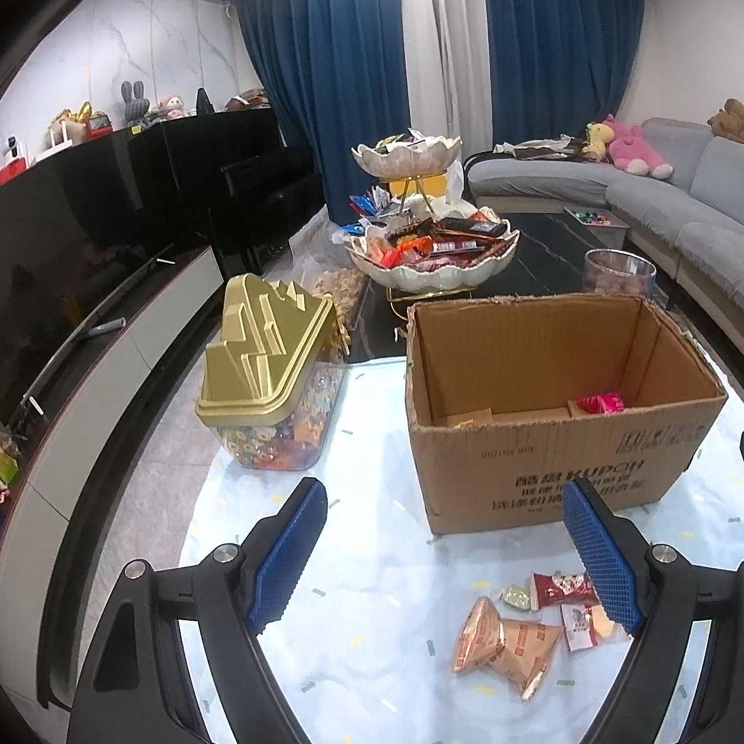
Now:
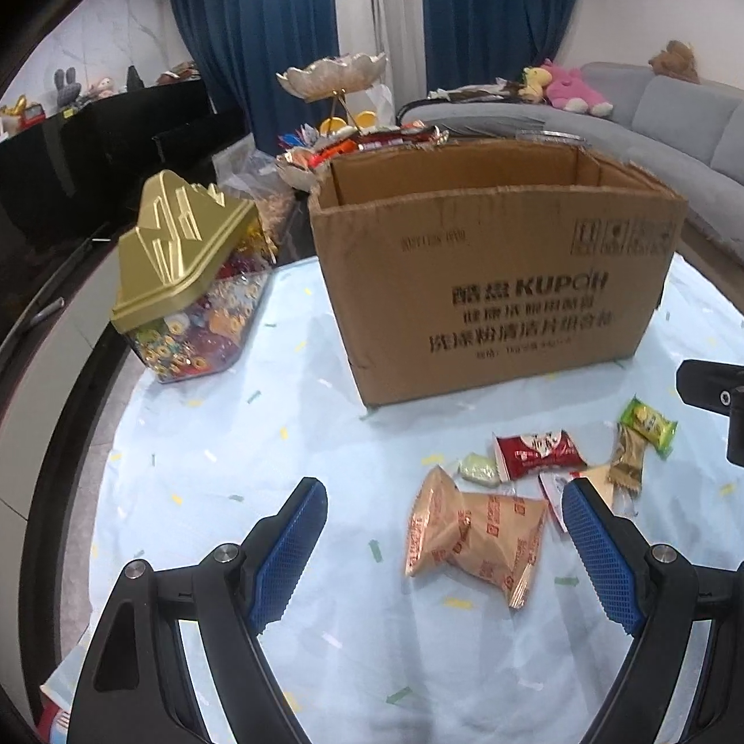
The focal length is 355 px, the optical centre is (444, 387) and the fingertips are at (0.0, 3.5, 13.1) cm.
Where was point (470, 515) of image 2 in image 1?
[505, 641]
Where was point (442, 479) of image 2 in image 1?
[488, 608]
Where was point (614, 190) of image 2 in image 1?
[662, 407]
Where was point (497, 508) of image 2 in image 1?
[525, 635]
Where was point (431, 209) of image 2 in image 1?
[509, 435]
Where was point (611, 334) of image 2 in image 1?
[642, 491]
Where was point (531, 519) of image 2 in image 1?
[548, 642]
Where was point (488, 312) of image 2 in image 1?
[542, 489]
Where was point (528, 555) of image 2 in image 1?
[541, 666]
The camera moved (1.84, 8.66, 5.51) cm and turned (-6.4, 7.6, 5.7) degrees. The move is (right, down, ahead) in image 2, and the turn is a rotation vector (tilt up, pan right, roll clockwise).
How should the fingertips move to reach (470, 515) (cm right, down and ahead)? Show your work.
Match in image 1: (505, 641)
Lens distortion: too large to triangulate
Estimated depth ≈ 16.6 cm
Right of the camera ≈ 1.3 cm
Down from the camera ≈ 6.3 cm
From the fingertips = (right, down, depth) - fingertips = (1.3, 6.3, 16.6) - (0.0, 3.5, 13.1) = (1.3, 2.8, 3.5) cm
Would closing now pinch that exact spot? no
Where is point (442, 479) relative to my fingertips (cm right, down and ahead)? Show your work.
Match in image 1: (488, 608)
Lens distortion: too large to triangulate
Estimated depth ≈ 19.4 cm
Right of the camera = (x - centre x) * depth / focal length = (442 - 444) * 19.4 / 355 = -0.1 cm
Down from the camera = (y - centre y) * depth / focal length = (479 - 387) * 19.4 / 355 = 5.0 cm
From the fingertips = (right, down, depth) - fingertips = (-0.1, 5.0, 19.4) - (0.0, 3.5, 13.1) = (-0.1, 1.5, 6.3) cm
Would closing now pinch that exact spot? no
